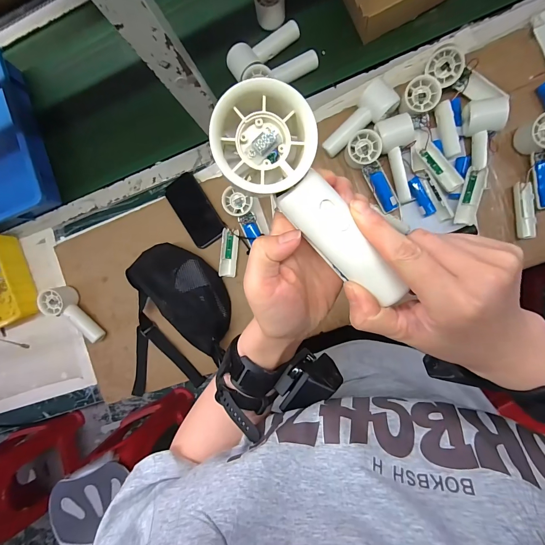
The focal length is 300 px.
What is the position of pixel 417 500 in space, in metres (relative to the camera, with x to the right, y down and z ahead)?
(0.086, 0.135, 0.179)

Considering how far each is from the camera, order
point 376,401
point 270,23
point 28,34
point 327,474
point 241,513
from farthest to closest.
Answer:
point 28,34, point 270,23, point 376,401, point 327,474, point 241,513

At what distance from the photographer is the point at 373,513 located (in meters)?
0.175

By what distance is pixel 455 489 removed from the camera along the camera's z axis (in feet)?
0.587

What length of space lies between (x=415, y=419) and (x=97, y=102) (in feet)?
3.208

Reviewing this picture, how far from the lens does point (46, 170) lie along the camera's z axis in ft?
2.181

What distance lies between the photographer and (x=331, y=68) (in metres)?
0.589

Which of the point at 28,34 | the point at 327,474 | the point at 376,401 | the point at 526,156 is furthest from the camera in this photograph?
the point at 28,34

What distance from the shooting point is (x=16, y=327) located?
2.353 feet

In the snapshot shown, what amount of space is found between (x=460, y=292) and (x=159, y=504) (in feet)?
0.743

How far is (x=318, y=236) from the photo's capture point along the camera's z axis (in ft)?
0.593

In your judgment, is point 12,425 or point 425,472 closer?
point 425,472

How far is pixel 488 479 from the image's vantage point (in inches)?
6.94

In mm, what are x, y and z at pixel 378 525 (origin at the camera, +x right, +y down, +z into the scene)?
(60, 143, 171)

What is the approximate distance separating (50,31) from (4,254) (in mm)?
534

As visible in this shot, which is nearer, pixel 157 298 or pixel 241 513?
pixel 241 513

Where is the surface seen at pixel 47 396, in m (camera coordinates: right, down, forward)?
(-0.527, 0.290, 0.707)

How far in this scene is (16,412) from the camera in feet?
2.352

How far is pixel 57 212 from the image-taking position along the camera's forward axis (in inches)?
26.97

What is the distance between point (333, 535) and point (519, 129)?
0.651 meters

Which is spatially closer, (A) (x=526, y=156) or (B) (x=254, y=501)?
(B) (x=254, y=501)

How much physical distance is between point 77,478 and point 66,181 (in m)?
0.930

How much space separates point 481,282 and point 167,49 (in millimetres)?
393
